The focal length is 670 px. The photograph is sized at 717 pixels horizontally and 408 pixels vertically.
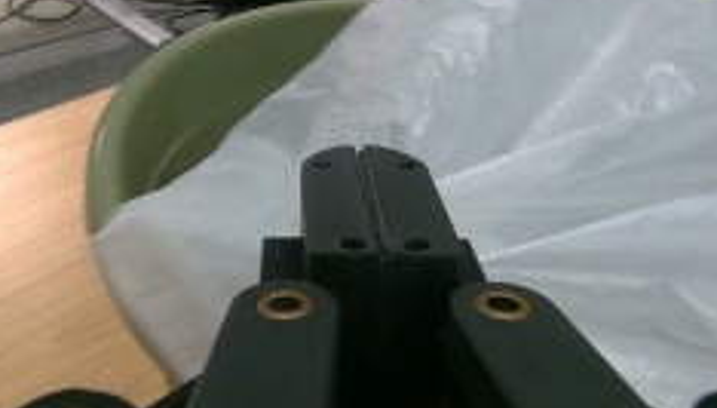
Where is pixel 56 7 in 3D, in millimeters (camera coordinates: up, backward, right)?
(603, -2001, -929)

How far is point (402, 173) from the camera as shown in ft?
0.36

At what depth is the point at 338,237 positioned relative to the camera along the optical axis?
3.51 inches

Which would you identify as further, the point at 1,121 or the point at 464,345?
the point at 1,121

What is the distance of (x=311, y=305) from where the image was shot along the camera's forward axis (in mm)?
76

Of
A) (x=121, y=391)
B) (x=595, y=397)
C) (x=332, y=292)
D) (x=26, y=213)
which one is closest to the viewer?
(x=595, y=397)

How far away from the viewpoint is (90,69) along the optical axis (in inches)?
69.47

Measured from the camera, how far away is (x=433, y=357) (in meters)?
0.09

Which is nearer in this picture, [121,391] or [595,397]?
[595,397]

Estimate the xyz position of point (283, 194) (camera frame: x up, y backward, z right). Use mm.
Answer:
(2, -145, -17)

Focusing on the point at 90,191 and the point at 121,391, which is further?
the point at 121,391

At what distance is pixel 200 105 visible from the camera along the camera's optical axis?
0.23 m

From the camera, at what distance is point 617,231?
0.14 meters

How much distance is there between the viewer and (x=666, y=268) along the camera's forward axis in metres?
0.14

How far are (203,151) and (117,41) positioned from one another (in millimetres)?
1834

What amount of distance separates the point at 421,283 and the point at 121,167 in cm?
11.1

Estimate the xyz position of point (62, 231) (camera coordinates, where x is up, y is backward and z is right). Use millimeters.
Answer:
(-18, -417, -191)

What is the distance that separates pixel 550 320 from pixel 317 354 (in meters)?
0.03

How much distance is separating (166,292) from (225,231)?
17 millimetres

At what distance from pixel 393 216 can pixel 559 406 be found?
4.0 centimetres

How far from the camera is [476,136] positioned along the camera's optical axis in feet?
0.51

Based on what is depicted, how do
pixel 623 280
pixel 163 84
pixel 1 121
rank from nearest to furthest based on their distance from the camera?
pixel 623 280 → pixel 163 84 → pixel 1 121

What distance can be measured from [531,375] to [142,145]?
0.16 meters
